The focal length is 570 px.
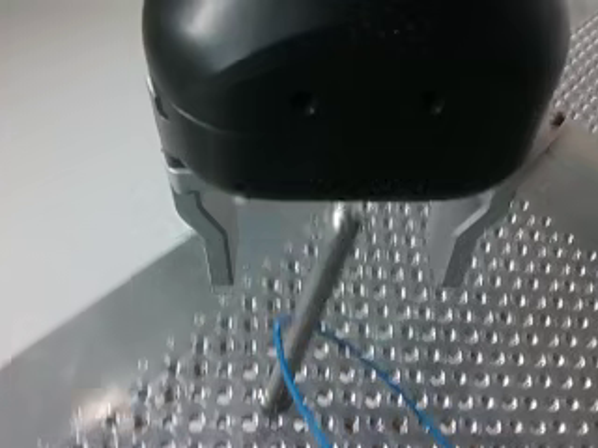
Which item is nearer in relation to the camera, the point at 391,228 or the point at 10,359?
the point at 10,359

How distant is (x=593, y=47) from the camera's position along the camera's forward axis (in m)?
0.606

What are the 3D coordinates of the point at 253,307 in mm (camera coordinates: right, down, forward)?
(-28, 51, 346)

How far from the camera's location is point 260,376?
32.0 cm

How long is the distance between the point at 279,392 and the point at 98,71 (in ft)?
0.982

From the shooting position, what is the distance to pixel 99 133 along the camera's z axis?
1.352 ft

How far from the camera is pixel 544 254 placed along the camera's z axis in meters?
0.418

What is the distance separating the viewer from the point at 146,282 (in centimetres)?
34.1

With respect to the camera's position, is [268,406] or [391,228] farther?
[391,228]

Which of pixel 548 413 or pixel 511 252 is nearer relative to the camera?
pixel 548 413

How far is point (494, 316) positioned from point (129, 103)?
12.05 inches

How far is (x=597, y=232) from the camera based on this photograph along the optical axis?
1.448ft

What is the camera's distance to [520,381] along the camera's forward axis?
352mm

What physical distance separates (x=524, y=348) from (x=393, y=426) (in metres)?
0.107

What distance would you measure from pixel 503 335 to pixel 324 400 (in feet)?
0.427

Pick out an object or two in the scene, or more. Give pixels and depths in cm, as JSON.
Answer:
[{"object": "upright post", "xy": [309, 316], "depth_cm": 23.6}]

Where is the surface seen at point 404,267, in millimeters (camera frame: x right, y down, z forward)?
(72, 30, 385)

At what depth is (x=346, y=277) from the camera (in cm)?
37.2
